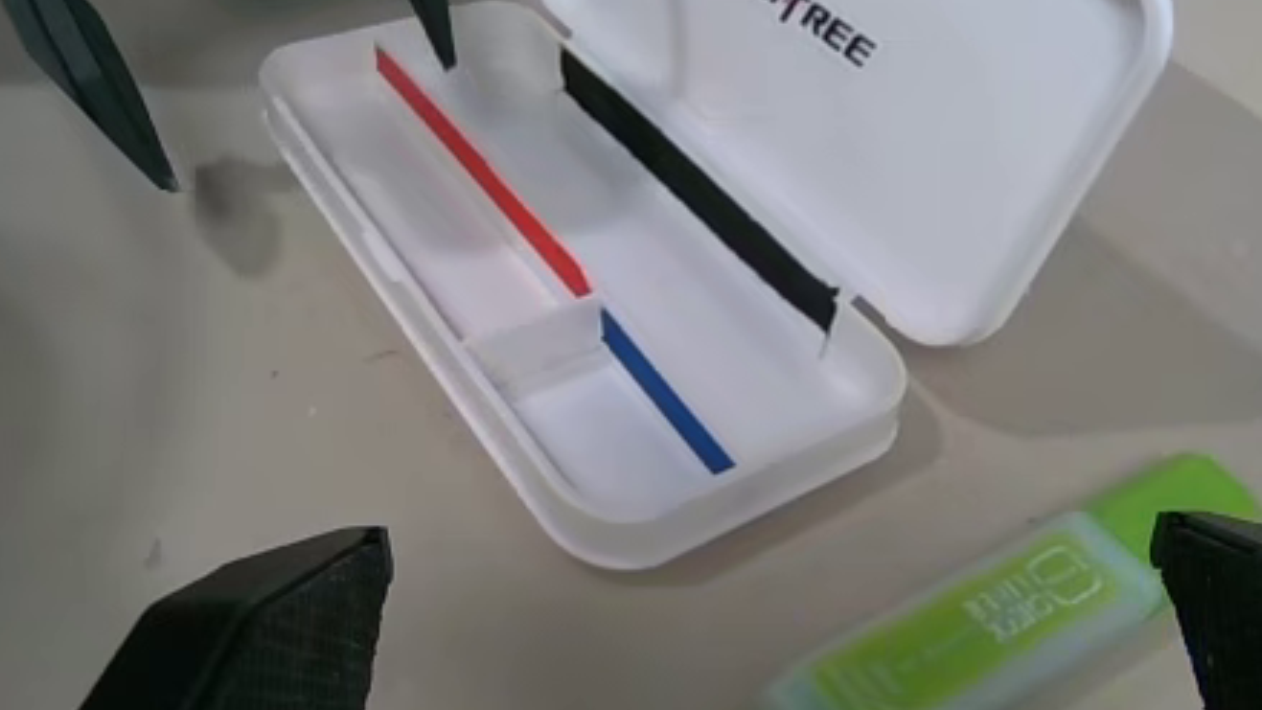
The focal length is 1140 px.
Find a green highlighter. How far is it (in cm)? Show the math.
Pixel: (941, 665)
Edge pixels: (982, 562), (1052, 677)
Span in the image = √((1052 − 982)² + (677 − 562)²) = 135 px
Real span ≈ 2.4 cm
Depth = focal length × real span ÷ span in the image = 1140 × 2.4 ÷ 135 = 20.3 cm
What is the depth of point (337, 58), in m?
0.33
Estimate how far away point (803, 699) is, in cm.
19.3
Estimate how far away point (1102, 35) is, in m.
0.21
